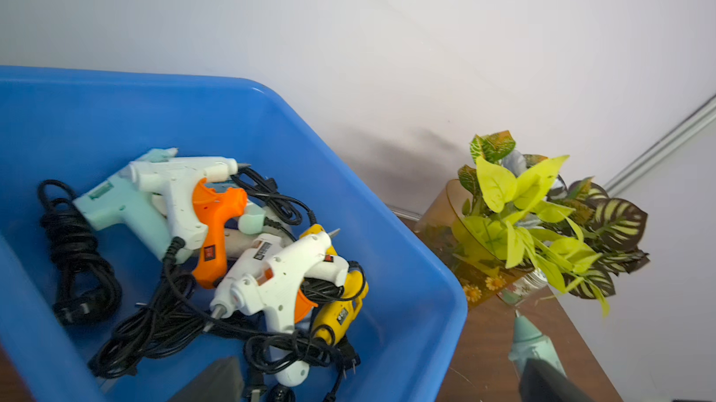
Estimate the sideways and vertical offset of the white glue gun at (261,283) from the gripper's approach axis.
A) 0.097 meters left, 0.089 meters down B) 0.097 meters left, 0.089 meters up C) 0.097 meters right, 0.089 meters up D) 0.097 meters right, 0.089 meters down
A) 0.097 meters left, 0.089 meters down
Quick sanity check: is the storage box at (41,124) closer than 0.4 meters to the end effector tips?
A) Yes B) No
A) Yes
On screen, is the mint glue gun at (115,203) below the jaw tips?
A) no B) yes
A) no
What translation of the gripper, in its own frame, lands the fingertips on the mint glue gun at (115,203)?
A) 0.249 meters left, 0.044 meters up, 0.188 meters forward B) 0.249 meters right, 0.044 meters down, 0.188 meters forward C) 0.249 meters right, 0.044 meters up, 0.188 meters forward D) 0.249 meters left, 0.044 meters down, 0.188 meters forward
D) 0.249 meters left, 0.044 meters down, 0.188 meters forward
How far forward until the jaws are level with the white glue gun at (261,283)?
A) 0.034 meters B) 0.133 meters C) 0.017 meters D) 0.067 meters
B) 0.133 meters
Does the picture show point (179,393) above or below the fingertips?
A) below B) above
A) below
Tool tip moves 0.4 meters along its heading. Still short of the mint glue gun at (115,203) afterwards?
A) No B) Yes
A) No
